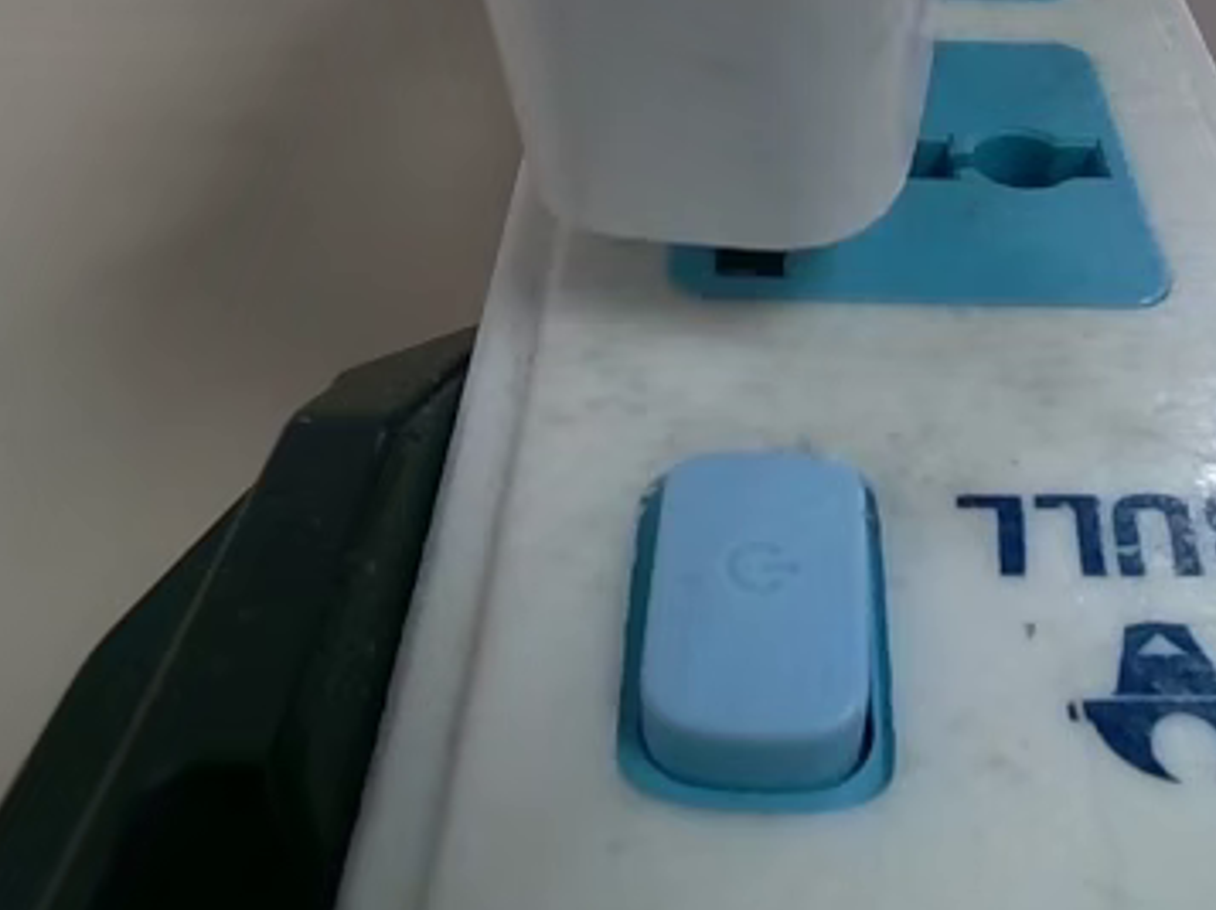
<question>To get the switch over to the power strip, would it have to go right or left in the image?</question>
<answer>right</answer>
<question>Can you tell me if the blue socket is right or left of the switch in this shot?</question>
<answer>right</answer>
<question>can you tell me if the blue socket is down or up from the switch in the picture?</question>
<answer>up</answer>
